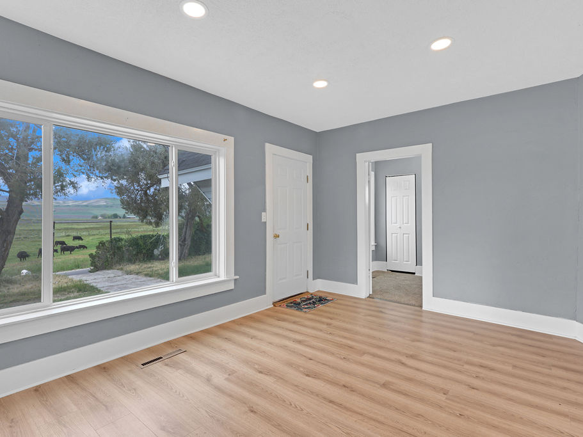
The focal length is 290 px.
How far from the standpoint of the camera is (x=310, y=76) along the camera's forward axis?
2.93 m

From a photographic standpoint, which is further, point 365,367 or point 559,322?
point 559,322

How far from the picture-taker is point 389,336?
3009 millimetres

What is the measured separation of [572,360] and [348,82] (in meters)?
3.26

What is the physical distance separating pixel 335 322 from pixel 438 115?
116 inches

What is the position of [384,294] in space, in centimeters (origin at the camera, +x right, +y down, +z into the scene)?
(149, 121, 463)

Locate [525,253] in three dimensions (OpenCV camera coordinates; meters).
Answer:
(2.59, 0.38, 3.21)

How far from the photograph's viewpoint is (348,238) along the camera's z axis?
15.2 ft

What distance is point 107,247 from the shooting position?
271cm

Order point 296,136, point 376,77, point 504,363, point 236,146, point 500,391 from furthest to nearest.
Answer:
point 296,136, point 236,146, point 376,77, point 504,363, point 500,391

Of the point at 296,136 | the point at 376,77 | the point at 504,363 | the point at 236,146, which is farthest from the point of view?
the point at 296,136

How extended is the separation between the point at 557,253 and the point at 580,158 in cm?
100

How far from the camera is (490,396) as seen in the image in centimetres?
200

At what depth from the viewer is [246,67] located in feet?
8.98

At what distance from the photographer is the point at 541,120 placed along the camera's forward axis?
3138 mm

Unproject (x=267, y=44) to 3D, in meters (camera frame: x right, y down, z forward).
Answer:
(-0.19, -1.42, 2.37)

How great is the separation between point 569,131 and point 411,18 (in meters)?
2.30

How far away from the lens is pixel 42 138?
2.31 meters

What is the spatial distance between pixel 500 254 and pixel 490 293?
0.48 meters

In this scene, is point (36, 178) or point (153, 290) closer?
point (36, 178)

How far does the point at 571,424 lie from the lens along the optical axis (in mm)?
1720

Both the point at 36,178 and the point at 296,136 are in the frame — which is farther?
the point at 296,136

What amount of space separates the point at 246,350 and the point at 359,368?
3.37 feet
